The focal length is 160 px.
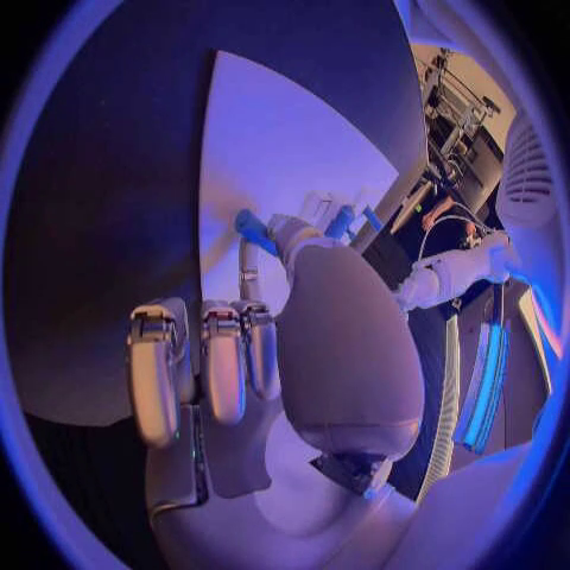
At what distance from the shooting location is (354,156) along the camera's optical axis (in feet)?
0.480

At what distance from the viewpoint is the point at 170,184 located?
2.82 inches

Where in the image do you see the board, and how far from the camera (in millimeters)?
[285, 132], 90 millimeters

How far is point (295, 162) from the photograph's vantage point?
11.3 centimetres

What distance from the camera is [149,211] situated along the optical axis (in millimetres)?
72

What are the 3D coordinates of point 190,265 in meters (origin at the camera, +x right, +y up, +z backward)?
(-0.077, 0.013, -0.125)

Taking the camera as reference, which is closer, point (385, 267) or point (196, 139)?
point (196, 139)

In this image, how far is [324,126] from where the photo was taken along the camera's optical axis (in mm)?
101

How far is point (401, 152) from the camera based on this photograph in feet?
0.678

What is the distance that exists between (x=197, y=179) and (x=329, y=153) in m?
0.116

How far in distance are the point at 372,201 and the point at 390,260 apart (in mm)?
1962

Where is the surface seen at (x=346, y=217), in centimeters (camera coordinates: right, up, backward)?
(7.7, 6.3, -17.1)

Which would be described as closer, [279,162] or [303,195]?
[279,162]

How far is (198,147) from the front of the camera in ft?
0.225

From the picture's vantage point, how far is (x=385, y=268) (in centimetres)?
177.6

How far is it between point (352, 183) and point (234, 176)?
0.162 m

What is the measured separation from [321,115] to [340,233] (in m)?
0.116

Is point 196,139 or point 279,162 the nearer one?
point 196,139
